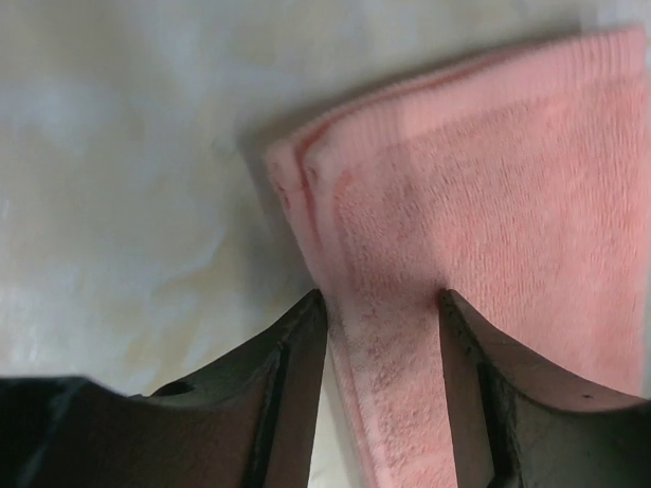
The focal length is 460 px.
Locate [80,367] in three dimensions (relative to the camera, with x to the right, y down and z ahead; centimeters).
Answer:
(-7.0, 3.6, 14.1)

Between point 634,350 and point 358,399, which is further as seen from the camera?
point 634,350

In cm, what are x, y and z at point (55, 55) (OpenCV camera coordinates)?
(-6.4, -4.5, 11.7)

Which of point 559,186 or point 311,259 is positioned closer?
point 311,259

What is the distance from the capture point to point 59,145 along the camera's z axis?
123 millimetres

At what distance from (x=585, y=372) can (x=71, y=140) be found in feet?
0.697

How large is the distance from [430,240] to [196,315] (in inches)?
3.10

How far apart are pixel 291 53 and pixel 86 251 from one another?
3.07 inches

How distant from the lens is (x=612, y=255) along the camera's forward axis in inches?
7.17

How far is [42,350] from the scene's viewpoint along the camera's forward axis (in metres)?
0.137

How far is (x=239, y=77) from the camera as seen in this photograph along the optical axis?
12.8 centimetres

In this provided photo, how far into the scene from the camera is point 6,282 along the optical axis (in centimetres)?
12.9

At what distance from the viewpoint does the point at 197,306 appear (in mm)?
144

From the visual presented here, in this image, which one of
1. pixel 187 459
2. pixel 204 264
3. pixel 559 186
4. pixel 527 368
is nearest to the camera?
pixel 187 459

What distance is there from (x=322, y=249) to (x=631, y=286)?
14.6cm

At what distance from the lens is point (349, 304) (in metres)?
0.153

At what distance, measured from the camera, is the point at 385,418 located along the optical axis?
0.168 metres

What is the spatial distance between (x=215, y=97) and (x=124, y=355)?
80 millimetres

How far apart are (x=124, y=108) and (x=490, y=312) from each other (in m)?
0.137

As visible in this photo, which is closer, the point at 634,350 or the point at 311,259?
the point at 311,259

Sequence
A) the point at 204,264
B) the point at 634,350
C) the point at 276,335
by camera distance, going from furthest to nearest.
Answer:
the point at 634,350 → the point at 204,264 → the point at 276,335

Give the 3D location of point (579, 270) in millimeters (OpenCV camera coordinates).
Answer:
(106, 11, 178)

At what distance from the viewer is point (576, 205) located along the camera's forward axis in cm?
16.8
